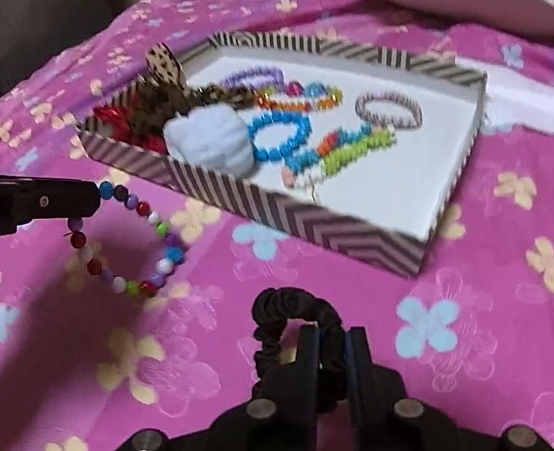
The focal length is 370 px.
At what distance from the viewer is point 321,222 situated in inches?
7.87

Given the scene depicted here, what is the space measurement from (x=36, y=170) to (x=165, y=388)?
315 mm

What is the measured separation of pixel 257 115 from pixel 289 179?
106 mm

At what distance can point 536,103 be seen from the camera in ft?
0.949

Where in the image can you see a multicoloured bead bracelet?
[133, 246]

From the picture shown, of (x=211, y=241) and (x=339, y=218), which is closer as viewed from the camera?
(x=339, y=218)

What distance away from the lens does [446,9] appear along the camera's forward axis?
44.2 centimetres

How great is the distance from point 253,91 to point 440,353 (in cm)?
28.6

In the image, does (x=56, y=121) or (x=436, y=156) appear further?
(x=56, y=121)

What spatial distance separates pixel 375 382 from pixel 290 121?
262 mm

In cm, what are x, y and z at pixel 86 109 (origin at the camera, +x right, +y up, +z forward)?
(-25.9, 15.4, 42.7)

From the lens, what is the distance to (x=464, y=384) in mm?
150

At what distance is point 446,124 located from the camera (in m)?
0.289

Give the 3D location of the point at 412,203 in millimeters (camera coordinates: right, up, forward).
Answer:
(90, 15, 233)

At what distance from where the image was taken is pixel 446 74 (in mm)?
306

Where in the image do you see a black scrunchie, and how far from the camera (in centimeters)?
(283, 312), 14.0 centimeters

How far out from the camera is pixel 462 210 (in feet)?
0.729

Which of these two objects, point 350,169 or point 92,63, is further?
point 92,63

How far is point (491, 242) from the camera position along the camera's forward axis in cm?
20.0
